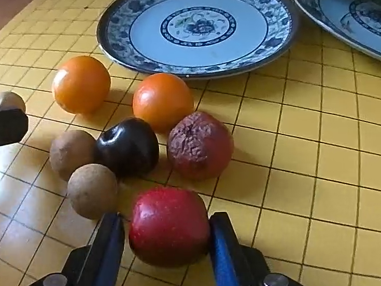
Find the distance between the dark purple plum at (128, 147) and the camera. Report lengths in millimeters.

137 millimeters

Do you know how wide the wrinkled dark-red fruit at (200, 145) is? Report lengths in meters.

0.03 meters

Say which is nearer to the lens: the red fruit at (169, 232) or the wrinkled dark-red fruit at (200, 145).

the red fruit

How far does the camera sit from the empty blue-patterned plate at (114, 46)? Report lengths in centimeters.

21 centimeters

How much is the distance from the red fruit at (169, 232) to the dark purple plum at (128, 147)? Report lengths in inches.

2 inches

